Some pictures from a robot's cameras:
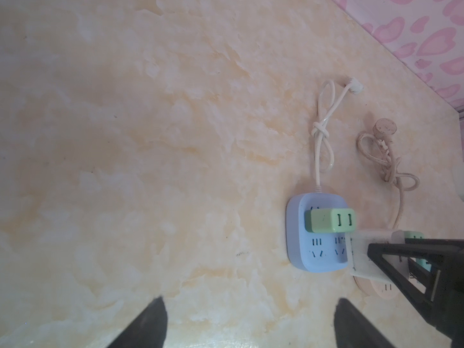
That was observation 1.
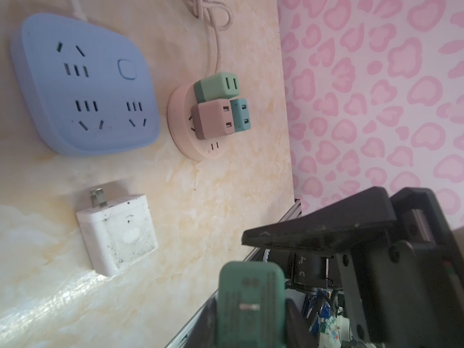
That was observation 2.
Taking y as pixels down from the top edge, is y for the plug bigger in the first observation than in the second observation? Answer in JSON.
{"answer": "yes"}

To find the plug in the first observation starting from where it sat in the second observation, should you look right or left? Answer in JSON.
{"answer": "right"}

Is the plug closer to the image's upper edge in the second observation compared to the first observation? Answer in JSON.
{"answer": "yes"}

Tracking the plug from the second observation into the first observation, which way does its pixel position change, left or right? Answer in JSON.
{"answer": "right"}

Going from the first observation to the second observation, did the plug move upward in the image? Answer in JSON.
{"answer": "yes"}

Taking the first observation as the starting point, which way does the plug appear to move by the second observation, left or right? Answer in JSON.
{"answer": "left"}

